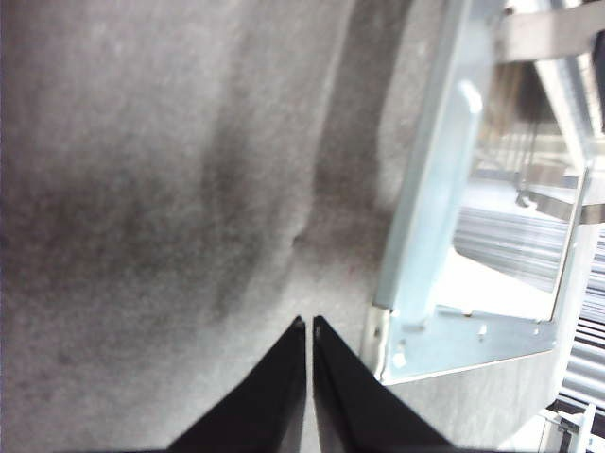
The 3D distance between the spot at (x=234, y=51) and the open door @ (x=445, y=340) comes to 11.0 centimetres.
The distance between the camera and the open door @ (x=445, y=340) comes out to 14.3 centimetres.
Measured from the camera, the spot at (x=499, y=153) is 27.4 centimetres away.
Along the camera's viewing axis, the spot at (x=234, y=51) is 11.1 centimetres out.
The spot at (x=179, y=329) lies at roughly 11.3 centimetres from the camera.
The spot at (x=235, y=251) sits 12.3 centimetres from the camera.
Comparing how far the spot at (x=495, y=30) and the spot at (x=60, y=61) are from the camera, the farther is the spot at (x=495, y=30).
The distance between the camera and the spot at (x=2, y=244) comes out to 7.9 centimetres.
